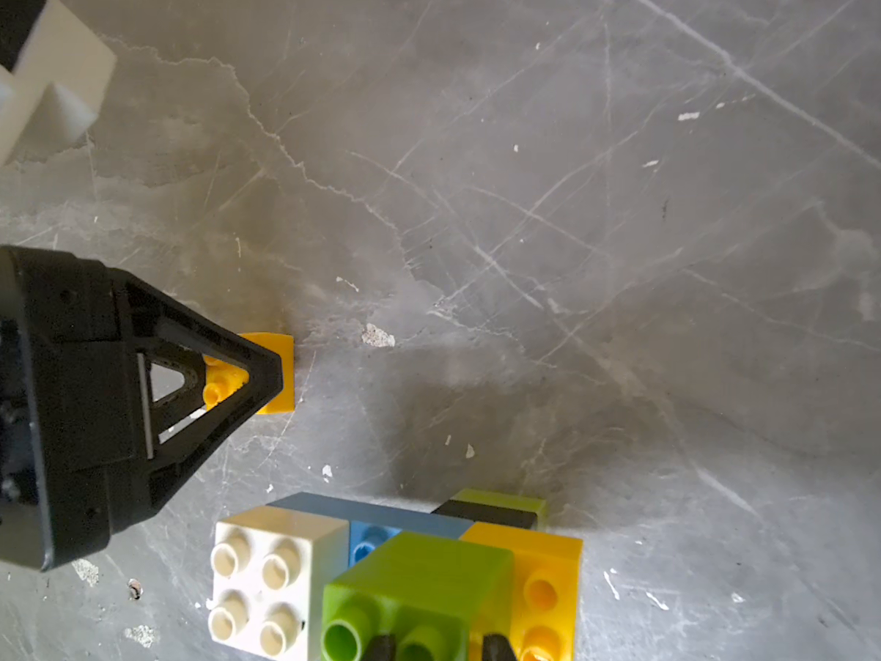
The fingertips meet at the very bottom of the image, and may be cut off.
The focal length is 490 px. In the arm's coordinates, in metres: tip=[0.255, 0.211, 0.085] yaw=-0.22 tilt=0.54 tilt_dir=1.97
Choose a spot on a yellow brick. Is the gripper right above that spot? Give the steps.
Yellow brick: at (544, 599)
Where the gripper would land: (436, 659)
Gap right in the image ~ 0.018 m
Gap up in the image ~ 0.004 m
Image right, in the arm's axes = (cos(yaw), sin(yaw)) = (cos(-0.22), sin(-0.22)) = (0.976, -0.218)
Image up, in the arm's axes = (-sin(yaw), cos(yaw)) = (0.218, 0.976)
Move = gap right * image right + gap up * image up = 0.018 * (0.976, -0.218) + 0.004 * (0.218, 0.976) = (0.018, 0.000) m
Goal = tip + move = (0.255, 0.211) + (0.018, 0.000) = (0.273, 0.211) m
Distance to move = sqrt(0.018**2 + 0.000**2) = 0.018 m
Lined up (within 0.02 m)? 0.018 < 0.02, so yes
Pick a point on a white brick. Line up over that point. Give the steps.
White brick: at (270, 593)
Where the gripper would land: (436, 659)
Gap right in the image ~ -0.048 m
Gap up in the image ~ 0.000 m
Image right, in the arm's axes = (cos(yaw), sin(yaw)) = (cos(-0.22), sin(-0.22)) = (0.976, -0.218)
Image up, in the arm's axes = (-sin(yaw), cos(yaw)) = (0.218, 0.976)
Move = gap right * image right + gap up * image up = -0.048 * (0.976, -0.218) + 0.000 * (0.218, 0.976) = (-0.047, 0.010) m
Goal = tip + move = (0.255, 0.211) + (-0.047, 0.010) = (0.208, 0.221) m
Distance to move = sqrt((-0.047)**2 + 0.010**2) = 0.048 m
Already lined up (within 0.02 m)? 0.048 >= 0.02, so no
